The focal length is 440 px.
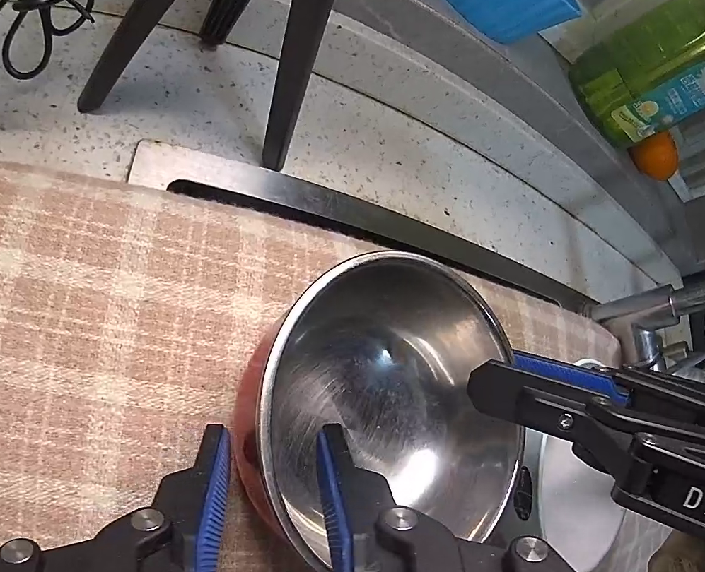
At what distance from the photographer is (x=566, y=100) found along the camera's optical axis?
12.89 inches

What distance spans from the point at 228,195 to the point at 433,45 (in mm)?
181

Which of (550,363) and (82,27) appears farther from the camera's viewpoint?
(82,27)

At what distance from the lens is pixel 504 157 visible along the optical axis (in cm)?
36.2

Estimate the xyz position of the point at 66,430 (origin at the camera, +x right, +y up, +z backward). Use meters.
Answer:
(-0.095, -0.048, -0.117)

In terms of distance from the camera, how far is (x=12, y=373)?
111 mm

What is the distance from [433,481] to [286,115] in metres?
0.18

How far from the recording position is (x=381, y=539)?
7.2 cm

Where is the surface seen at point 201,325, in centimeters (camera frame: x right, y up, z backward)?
(-5.6, -1.4, -15.6)

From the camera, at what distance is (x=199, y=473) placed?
0.09m

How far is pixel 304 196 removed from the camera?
9.32 inches

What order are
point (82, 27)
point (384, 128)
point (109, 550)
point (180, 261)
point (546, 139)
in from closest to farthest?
1. point (109, 550)
2. point (180, 261)
3. point (82, 27)
4. point (384, 128)
5. point (546, 139)

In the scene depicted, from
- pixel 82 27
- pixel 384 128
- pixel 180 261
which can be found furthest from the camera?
pixel 384 128

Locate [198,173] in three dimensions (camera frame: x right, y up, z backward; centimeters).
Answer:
(-7.6, 5.9, -20.7)

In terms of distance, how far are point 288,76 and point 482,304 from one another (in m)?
0.12

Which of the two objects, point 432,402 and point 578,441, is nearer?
point 578,441

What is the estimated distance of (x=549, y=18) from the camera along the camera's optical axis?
236 mm

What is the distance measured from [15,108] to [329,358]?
20.2 centimetres

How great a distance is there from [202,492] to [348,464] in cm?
3.5

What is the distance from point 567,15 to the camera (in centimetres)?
22.9

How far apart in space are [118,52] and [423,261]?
0.520ft

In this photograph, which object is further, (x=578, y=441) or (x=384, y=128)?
(x=384, y=128)

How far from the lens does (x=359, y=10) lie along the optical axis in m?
0.24
